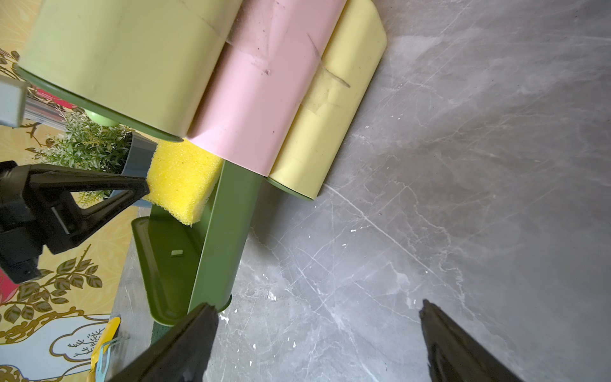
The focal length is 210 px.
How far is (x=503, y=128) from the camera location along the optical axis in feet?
0.570

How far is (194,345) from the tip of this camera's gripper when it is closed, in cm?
4.8

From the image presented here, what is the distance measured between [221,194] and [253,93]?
0.077 meters

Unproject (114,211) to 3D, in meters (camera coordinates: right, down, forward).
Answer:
(-0.187, 0.017, 0.202)

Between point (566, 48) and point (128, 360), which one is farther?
point (128, 360)

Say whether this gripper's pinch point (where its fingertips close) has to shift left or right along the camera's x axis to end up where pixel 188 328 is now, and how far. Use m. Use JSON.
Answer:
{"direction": "left", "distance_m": 0.047}

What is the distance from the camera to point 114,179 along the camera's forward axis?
203 millimetres

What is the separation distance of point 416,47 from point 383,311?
261 millimetres

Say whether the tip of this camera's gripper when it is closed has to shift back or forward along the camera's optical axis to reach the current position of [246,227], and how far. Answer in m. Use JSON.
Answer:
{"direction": "forward", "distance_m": 0.101}

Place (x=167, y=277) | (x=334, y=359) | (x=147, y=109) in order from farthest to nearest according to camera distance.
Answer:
(x=167, y=277) → (x=334, y=359) → (x=147, y=109)

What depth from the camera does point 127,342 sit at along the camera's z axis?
1.576 feet

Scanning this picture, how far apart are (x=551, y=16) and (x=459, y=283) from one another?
21.7 cm

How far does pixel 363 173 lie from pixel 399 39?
16.1cm

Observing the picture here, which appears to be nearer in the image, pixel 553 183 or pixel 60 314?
pixel 553 183

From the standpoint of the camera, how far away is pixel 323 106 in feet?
0.735

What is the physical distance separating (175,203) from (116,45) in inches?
6.11

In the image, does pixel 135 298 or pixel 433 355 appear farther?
pixel 135 298

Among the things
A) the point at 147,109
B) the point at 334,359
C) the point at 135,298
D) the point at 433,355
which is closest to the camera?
the point at 433,355

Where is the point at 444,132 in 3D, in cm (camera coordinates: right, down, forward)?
(12.3, -5.2, 20.0)

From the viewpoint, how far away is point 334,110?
23.8 cm

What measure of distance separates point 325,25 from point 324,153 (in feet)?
0.361

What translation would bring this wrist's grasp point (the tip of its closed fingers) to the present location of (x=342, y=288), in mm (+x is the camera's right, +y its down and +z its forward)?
(30, 39, 121)

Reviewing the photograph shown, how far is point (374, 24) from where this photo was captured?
0.728 feet

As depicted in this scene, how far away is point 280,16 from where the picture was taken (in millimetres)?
170

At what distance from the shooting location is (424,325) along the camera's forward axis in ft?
0.293

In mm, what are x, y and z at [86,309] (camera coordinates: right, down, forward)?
(-615, 296, 581)

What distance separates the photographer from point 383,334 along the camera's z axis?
0.605 feet
